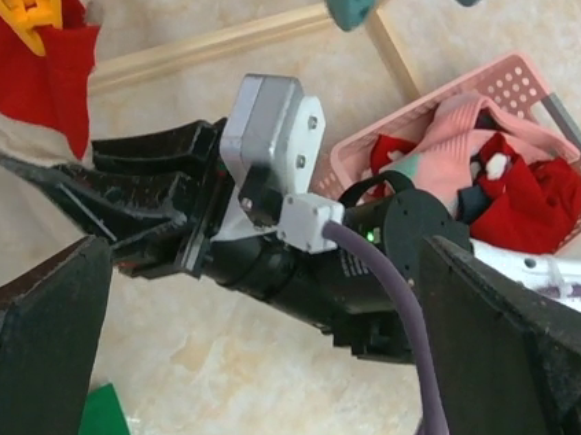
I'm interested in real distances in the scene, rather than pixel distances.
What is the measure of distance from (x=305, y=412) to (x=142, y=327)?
17.4 centimetres

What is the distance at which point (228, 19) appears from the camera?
0.66 metres

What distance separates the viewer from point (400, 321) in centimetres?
36.2

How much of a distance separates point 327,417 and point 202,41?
1.301 ft

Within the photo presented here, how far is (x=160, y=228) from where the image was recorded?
0.29 m

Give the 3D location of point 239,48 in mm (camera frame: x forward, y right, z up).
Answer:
(644, -57, 187)

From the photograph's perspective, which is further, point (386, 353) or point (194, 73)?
point (194, 73)

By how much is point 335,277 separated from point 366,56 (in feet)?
1.51

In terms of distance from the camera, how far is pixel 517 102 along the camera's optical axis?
70.1 cm

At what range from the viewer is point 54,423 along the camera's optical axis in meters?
0.11

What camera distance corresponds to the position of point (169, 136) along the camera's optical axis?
0.30 meters

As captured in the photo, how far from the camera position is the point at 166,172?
299mm

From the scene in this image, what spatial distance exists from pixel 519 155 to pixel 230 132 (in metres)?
0.47

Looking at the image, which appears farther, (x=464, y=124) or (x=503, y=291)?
(x=464, y=124)

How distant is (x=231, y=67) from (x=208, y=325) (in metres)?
0.28

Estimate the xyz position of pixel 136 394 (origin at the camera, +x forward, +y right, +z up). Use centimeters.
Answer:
(52.9, -13.7, -15.6)

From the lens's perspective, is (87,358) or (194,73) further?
(194,73)

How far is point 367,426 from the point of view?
23.40 inches

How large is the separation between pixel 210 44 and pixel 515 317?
1.860ft

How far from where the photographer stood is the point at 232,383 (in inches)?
22.07

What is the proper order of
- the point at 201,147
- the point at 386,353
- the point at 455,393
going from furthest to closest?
the point at 386,353 > the point at 201,147 > the point at 455,393

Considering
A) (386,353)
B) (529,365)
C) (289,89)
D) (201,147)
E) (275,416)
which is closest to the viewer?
(529,365)

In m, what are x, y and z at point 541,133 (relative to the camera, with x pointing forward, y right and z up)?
(0.651, 0.272, 0.092)
